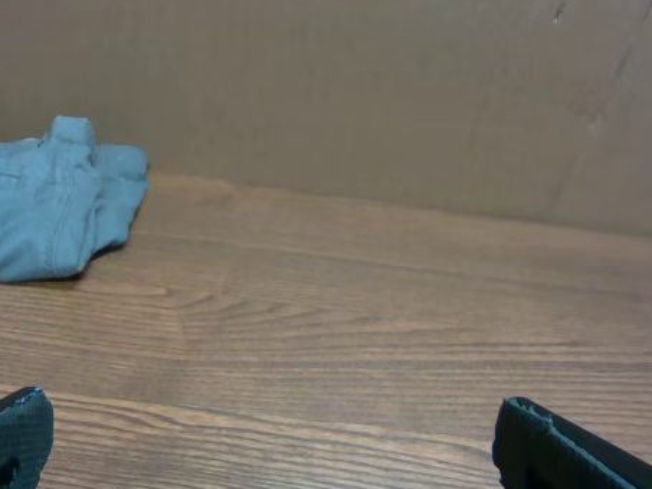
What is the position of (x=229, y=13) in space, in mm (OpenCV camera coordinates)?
(-107, -255, 509)

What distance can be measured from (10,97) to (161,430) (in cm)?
49.2

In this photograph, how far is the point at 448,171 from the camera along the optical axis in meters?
0.62

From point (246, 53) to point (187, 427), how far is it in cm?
41.9

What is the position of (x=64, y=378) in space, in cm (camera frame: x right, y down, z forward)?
(-17.1, 8.8, 28.6)

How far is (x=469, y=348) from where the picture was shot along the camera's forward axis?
40.0cm

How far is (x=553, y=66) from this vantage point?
567mm

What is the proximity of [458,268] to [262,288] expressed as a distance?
0.726 ft

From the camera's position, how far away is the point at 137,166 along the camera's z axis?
0.55 metres

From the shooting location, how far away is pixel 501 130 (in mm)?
602

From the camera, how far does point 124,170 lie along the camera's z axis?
1.743ft

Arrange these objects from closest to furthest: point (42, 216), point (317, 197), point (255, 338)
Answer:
point (255, 338) → point (42, 216) → point (317, 197)

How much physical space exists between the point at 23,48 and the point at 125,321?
389mm

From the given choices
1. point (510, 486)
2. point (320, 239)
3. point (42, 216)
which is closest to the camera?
point (510, 486)

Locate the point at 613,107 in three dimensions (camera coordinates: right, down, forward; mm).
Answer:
(343, -165, 598)

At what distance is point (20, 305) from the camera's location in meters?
0.34

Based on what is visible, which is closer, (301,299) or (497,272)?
(301,299)

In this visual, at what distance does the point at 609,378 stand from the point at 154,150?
539mm

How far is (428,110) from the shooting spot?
1.907ft

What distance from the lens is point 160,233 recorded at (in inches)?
18.35

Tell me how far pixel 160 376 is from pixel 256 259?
0.17 metres

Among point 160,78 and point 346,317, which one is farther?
point 160,78

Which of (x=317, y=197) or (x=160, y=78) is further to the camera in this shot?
(x=317, y=197)
